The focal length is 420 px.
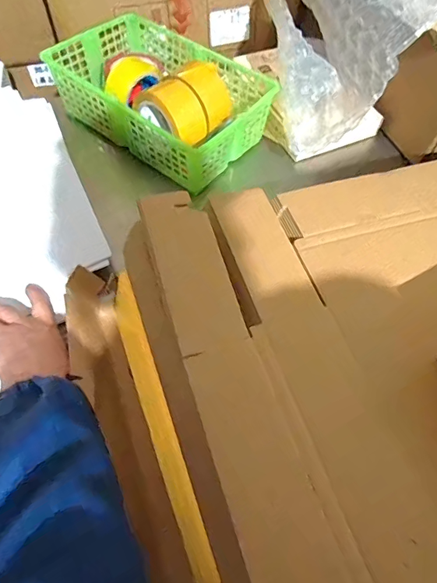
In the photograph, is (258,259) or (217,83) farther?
(217,83)

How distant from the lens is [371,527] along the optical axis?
1.122 ft

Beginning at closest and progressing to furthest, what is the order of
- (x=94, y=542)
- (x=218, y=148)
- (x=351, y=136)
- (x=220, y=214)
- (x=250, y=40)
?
(x=94, y=542), (x=220, y=214), (x=218, y=148), (x=351, y=136), (x=250, y=40)

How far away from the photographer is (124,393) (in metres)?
0.490

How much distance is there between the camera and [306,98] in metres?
0.602

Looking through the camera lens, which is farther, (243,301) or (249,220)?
(249,220)

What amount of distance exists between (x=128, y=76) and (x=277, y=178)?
0.293m

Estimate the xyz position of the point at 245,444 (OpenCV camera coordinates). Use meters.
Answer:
(0.024, 0.136, 0.371)

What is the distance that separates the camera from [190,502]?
0.395 meters

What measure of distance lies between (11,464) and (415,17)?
2.036 ft

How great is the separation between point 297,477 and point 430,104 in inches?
24.11

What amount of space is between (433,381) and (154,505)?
30.7cm

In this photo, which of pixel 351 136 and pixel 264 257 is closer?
pixel 264 257

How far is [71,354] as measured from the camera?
458mm

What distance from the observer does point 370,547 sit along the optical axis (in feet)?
1.099

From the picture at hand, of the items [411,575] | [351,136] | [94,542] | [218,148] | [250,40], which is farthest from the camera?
[250,40]

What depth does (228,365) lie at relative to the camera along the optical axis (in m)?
0.404

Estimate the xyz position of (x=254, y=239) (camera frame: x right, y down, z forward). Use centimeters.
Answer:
(4.3, -6.1, 49.8)

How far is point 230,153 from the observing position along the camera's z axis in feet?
2.160

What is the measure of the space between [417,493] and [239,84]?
24.81 inches

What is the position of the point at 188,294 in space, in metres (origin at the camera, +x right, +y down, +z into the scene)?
(-0.031, 0.003, 0.438)

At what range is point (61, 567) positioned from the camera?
0.719 feet

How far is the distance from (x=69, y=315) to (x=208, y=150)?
31.1 centimetres
